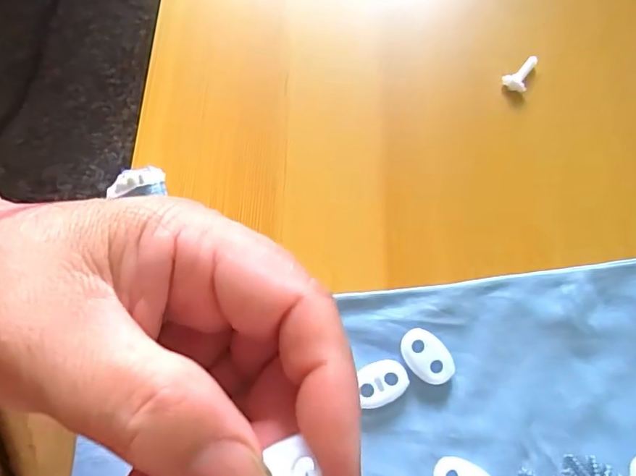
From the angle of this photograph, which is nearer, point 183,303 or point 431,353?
point 183,303

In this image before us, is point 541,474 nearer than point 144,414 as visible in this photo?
No

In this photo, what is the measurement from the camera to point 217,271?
122mm

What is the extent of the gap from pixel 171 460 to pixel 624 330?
0.177 meters

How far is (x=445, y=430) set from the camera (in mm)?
194

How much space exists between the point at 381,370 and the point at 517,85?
0.476ft

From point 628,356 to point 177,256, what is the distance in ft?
0.572

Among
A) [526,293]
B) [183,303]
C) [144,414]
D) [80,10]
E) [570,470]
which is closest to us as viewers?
[144,414]

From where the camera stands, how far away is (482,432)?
0.193 metres

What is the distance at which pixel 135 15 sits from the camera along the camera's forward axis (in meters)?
0.976

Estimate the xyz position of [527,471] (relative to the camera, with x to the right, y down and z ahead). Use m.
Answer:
(0.075, 0.084, 0.188)

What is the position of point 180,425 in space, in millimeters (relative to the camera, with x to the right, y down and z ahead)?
(-28, 38, 106)

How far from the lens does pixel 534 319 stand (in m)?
0.204

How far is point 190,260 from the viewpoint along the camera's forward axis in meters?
0.123

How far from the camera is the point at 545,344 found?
7.93 inches

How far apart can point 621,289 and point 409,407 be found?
97 millimetres

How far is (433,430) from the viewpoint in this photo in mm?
194

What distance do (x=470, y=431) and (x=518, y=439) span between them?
1.7 cm

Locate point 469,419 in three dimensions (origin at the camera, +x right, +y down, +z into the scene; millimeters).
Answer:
(56, 68, 195)

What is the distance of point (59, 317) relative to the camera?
112 mm

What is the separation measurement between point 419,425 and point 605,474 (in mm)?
66

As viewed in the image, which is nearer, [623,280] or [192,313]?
[192,313]

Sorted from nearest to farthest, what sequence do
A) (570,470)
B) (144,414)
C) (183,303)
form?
1. (144,414)
2. (183,303)
3. (570,470)
